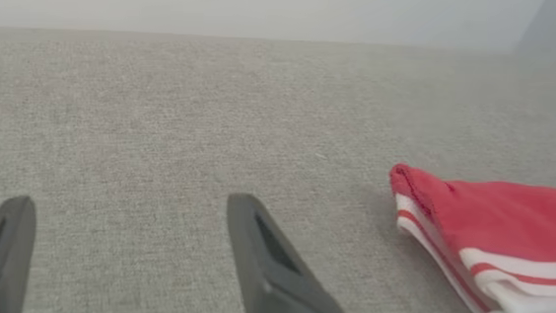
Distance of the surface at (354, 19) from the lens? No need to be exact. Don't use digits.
sixty-eight centimetres
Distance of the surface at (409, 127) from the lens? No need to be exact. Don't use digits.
thirty-two centimetres
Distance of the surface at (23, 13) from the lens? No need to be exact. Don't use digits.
fifty centimetres
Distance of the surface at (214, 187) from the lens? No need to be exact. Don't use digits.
twenty-three centimetres
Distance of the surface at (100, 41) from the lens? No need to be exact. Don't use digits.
thirty-three centimetres
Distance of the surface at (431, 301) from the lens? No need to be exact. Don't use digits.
twenty-one centimetres
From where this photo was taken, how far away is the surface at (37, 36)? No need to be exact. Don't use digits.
thirty-two centimetres
